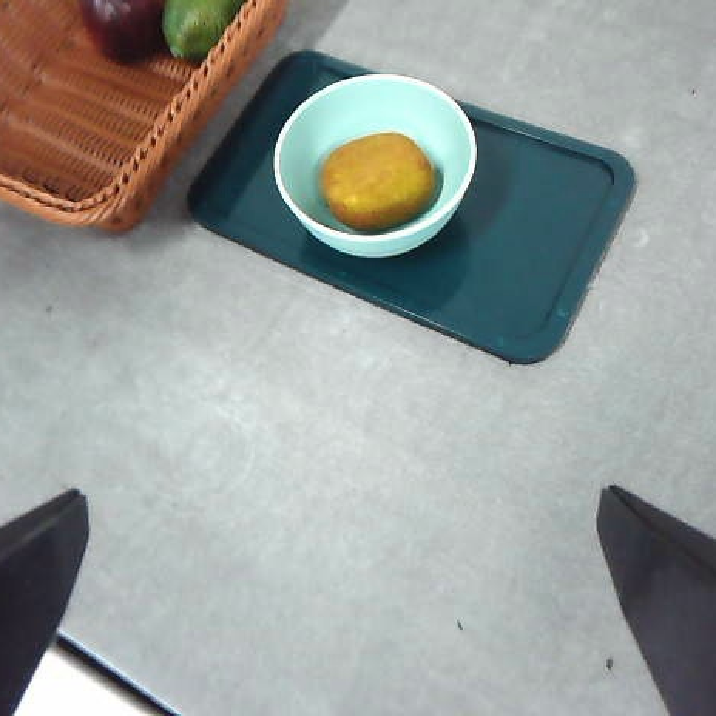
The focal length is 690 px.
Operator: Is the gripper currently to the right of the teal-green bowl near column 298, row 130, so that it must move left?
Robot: Yes
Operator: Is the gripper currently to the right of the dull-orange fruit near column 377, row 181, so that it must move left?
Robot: No
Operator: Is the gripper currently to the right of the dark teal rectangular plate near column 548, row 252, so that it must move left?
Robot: No
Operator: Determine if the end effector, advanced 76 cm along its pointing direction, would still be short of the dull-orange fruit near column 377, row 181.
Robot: No
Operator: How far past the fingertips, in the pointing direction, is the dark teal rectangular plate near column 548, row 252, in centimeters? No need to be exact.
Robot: Close to 33 cm.
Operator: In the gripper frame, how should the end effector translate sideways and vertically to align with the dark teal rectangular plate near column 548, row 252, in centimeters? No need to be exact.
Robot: Move 13 cm to the right and 3 cm down.
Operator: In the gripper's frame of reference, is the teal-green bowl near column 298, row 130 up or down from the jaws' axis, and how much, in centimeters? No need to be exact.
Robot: The TCP, moving up or down in the end effector's frame to center on the teal-green bowl near column 298, row 130, needs to go 4 cm up.
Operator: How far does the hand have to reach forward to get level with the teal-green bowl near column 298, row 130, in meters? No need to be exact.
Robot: The teal-green bowl near column 298, row 130: 0.35 m.
